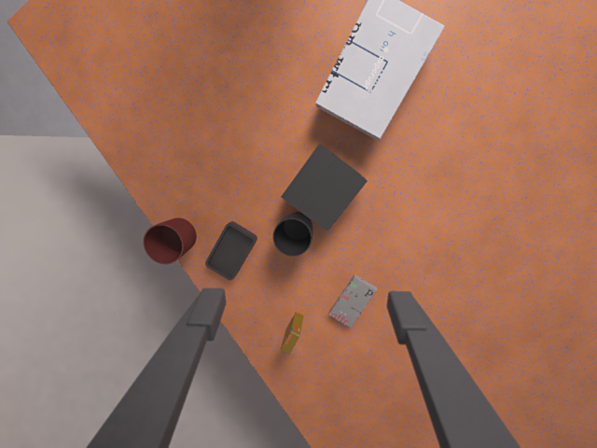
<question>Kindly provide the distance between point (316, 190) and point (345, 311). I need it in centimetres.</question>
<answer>Roughly 17.9 cm.</answer>
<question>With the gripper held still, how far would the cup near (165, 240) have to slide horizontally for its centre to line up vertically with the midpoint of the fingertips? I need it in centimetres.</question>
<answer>Roughly 22.0 cm.</answer>
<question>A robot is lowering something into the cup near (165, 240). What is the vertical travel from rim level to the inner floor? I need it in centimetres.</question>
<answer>Roughly 4.4 cm.</answer>
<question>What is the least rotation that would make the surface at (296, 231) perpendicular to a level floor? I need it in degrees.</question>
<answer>Roughly 90 degrees.</answer>
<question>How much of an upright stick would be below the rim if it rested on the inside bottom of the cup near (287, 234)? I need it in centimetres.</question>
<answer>Roughly 5.6 cm.</answer>
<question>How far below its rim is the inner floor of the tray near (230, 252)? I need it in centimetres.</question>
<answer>Roughly 0.8 cm.</answer>
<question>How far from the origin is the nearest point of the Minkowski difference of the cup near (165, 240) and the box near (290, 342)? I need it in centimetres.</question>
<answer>Roughly 17.1 cm.</answer>
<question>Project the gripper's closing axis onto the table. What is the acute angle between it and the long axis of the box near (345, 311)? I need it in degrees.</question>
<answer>Roughly 60 degrees.</answer>
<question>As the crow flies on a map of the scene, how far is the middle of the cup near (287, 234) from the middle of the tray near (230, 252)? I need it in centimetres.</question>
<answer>Roughly 9.9 cm.</answer>
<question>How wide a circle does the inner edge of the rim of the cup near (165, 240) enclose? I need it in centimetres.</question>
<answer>Roughly 5.1 cm.</answer>
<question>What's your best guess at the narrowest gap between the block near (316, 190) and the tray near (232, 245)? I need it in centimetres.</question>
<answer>Roughly 7.4 cm.</answer>
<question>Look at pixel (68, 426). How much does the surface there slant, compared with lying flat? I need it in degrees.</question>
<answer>Roughly 90 degrees.</answer>
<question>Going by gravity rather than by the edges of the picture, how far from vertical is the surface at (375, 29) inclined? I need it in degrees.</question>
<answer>Roughly 90 degrees.</answer>
